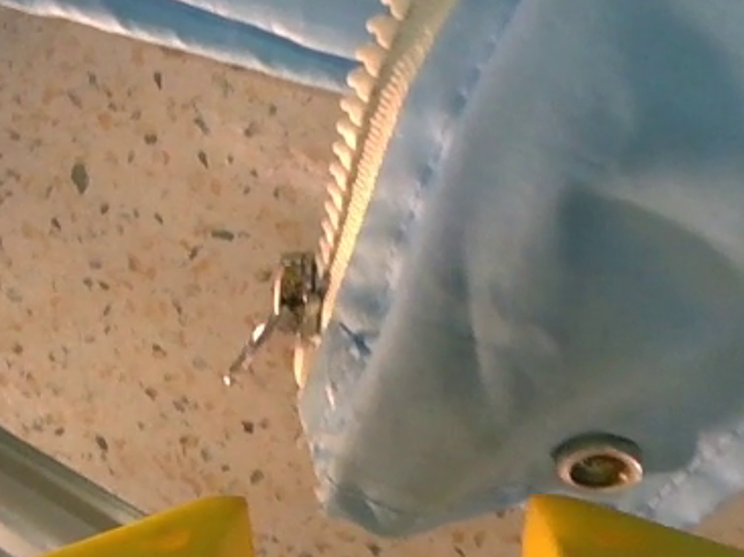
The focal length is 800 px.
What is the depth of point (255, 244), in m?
0.13
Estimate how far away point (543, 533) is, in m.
0.08
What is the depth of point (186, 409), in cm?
14.5
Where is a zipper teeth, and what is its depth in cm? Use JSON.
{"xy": [405, 29], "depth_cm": 8.6}
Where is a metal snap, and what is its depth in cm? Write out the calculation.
Location: (596, 462)
Endpoints: (555, 462), (641, 462)
Size in the image = 641 - 555 = 86 px
True size ≈ 1.0 cm
Distance = focal length * true size / size in the image = 800 * 1.0 / 86 = 9.3 cm
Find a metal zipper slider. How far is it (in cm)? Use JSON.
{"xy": [297, 295], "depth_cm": 12.6}
